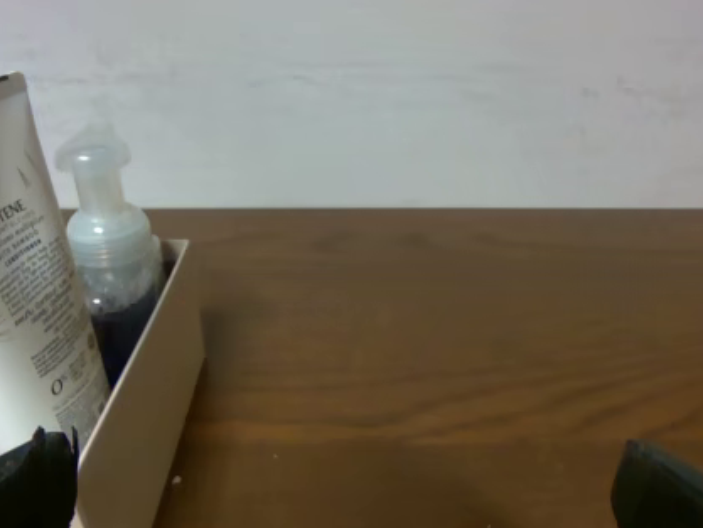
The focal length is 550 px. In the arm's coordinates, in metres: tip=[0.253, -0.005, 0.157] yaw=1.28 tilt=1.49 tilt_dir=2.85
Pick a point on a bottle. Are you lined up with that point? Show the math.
Bottle: at (108, 233)
Going straight down, the gripper lands: below the image
Gap right in the image ≈ -0.120 m
Gap up in the image ≈ 0.188 m
Image right, in the arm's axes = (cos(yaw), sin(yaw)) = (cos(1.28), sin(1.28)) = (0.287, 0.958)
Image up, in the arm's axes = (-sin(yaw), cos(yaw)) = (-0.958, 0.287)
Move = gap right × image right + gap up × image up = -0.120 × (0.287, 0.958) + 0.188 × (-0.958, 0.287) = (-0.215, -0.061) m
Goal = tip + move = (0.253, -0.005) + (-0.215, -0.061) = (0.038, -0.066) m
Length of the move = √((-0.215)² + (-0.061)²) = 0.223 m
Lined up (within 0.02 m)? 0.223 ≥ 0.02, so no
